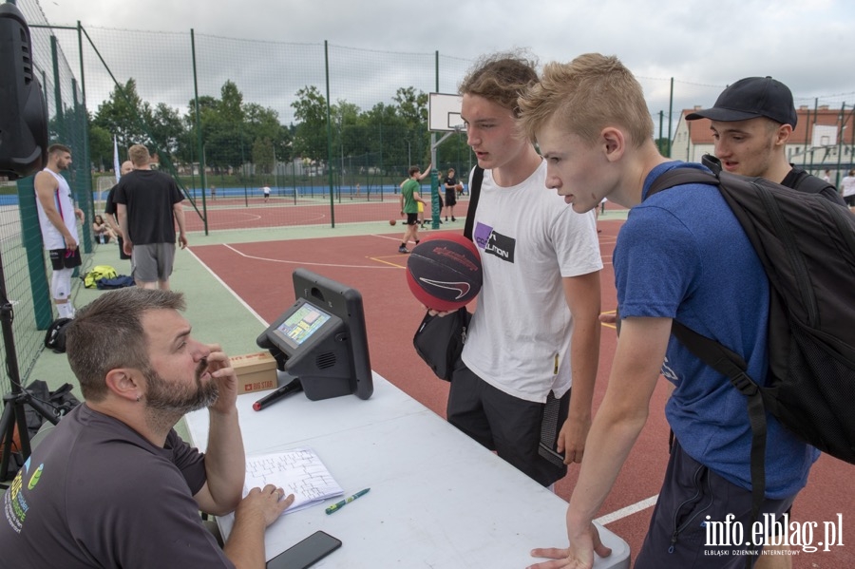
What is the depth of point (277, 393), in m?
2.44
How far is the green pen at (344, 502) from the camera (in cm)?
164.1
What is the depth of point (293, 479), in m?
1.81
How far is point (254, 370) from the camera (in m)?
2.52
